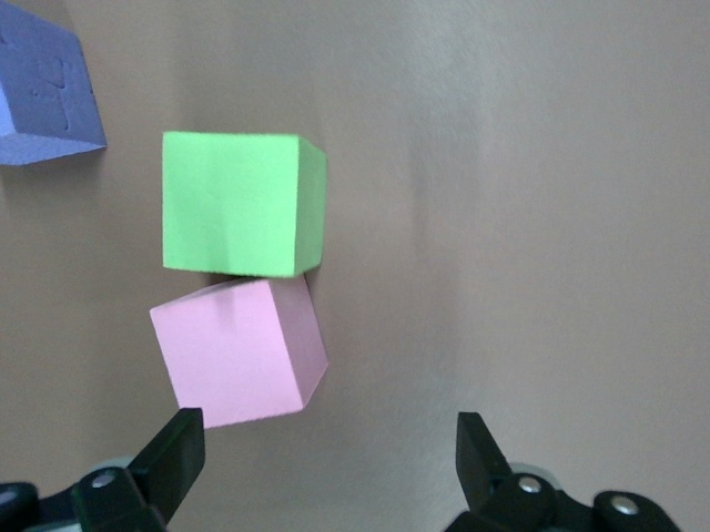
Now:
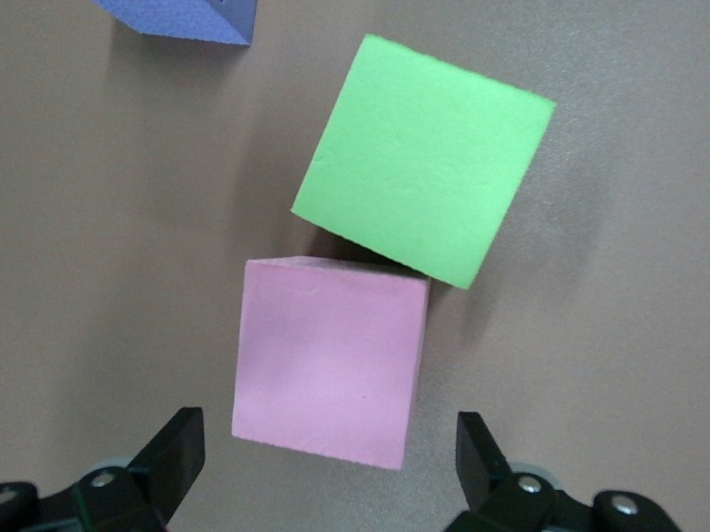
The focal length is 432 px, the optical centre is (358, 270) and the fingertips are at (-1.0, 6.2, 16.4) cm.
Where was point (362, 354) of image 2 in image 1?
[247, 343]
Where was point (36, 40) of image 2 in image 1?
out of view
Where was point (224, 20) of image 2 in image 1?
[75, 141]
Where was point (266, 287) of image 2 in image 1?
[169, 322]
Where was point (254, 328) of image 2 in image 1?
[171, 352]
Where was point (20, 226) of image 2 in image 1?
out of view
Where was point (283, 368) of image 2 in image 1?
[202, 371]
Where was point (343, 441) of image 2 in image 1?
[260, 406]
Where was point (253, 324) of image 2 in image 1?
[169, 350]
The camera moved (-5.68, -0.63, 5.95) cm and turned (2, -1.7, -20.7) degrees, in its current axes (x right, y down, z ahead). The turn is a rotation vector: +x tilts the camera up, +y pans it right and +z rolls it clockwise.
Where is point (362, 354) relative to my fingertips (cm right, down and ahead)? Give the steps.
In image 1: (247, 343)
Lens distortion: small
Corrected for the turn = (247, 343) rotated by (-2, 1.7, 20.7) degrees = (239, 316)
Shift in x = 239 - 362 = -123 px
Pixels from centre = 239 - 358 = -119 px
Depth = (focal length * move right - pixels from centre * move ahead) / shift = (432 * (-5.68) - (-119) * 5.95) / (-123) = (-2453.76 - (-708.05)) / (-123) = -1745.71 / (-123) = 14.2 cm
Right of the camera = (x - centre x) * depth / focal length = (362 - 358) * 14.2 / 432 = 0.1 cm
Down from the camera = (y - centre y) * depth / focal length = (354 - 270) * 14.2 / 432 = 2.8 cm
Offset = (right, down, depth) - fingertips = (0.1, 2.8, 14.2) - (-1.0, 6.2, 16.4) = (1.1, -3.4, -2.2) cm
Between the fingers? no
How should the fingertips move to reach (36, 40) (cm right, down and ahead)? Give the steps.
In image 1: out of view, so can't triangulate
Depth by eye: about 22.1 cm
Right of the camera: about -16.7 cm
Down from the camera: about -11.9 cm
Offset = (right, down, depth) - fingertips = (-16.7, -11.9, 22.1) - (-1.0, 6.2, 16.4) = (-15.7, -18.1, 5.7) cm
Between the fingers? no
